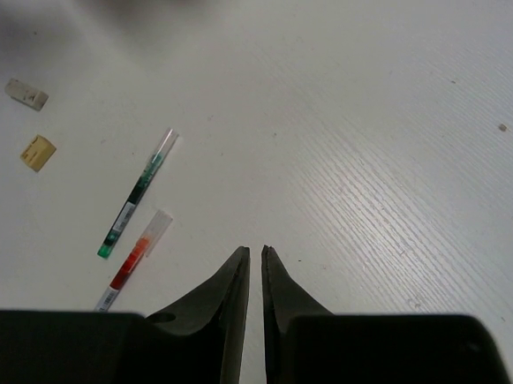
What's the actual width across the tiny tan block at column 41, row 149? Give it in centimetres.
Roughly 2.4 centimetres.
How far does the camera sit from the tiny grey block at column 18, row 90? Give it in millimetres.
I'd estimate 401 millimetres.
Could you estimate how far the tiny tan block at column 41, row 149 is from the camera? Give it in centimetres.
Close to 37.0 centimetres.
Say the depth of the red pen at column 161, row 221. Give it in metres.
Roughly 0.326 metres.
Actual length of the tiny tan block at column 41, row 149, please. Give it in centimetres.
3.4 centimetres, roughly.
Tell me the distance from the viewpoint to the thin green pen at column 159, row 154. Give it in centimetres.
The depth is 34.2 centimetres.
